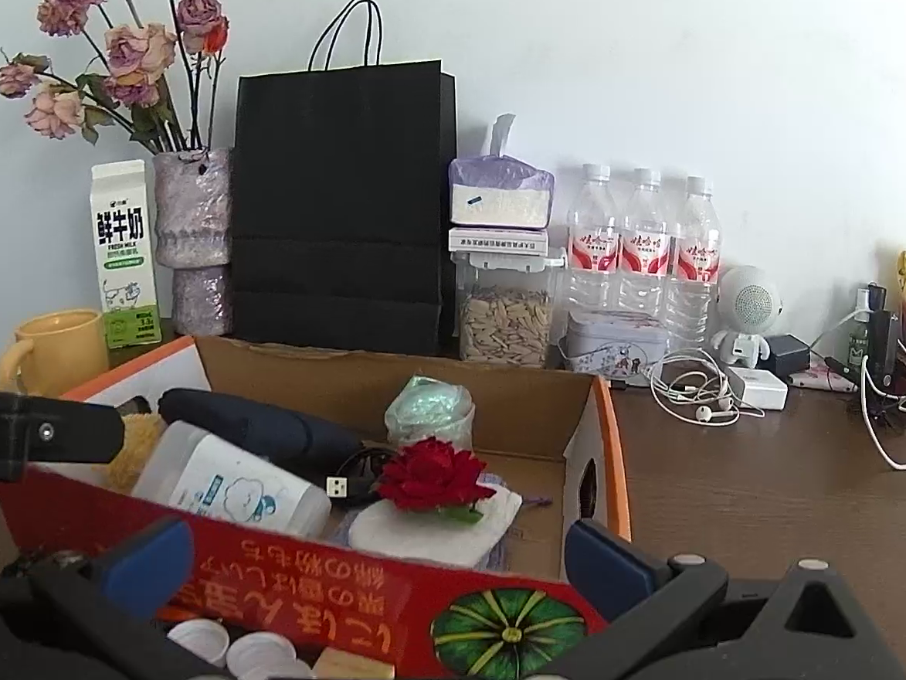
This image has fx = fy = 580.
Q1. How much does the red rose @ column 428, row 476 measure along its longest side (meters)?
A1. 0.056

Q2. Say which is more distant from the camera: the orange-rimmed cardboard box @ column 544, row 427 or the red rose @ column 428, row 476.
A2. orange-rimmed cardboard box

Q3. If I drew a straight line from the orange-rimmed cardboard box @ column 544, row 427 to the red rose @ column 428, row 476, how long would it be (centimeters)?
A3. 15.0

